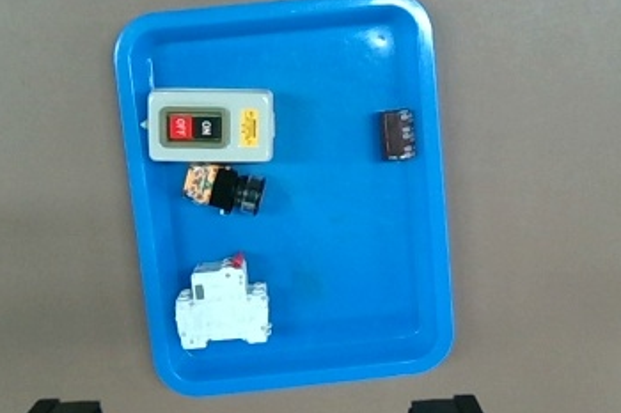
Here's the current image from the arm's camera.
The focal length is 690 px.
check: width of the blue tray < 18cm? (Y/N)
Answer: N
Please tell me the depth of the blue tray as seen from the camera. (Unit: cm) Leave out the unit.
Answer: 61.5
